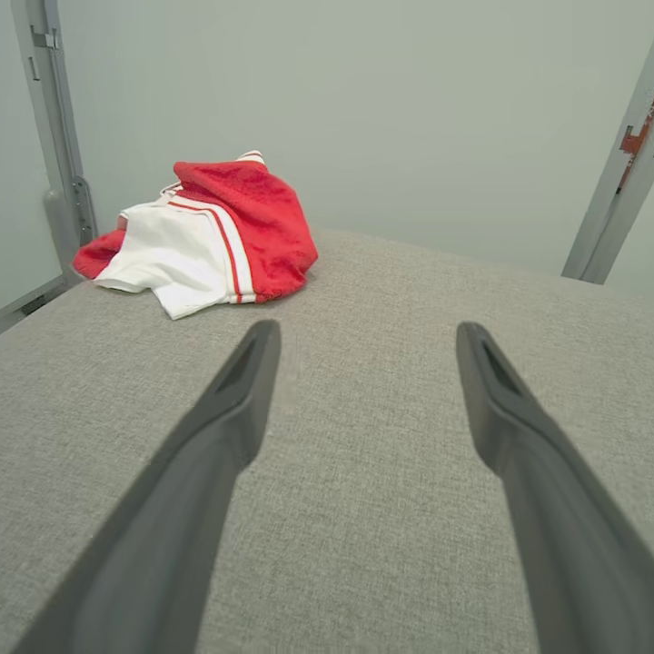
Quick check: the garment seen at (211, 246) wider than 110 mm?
yes
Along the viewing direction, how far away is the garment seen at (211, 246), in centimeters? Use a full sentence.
The distance from the camera to the garment seen at (211, 246) is 36.4 cm.
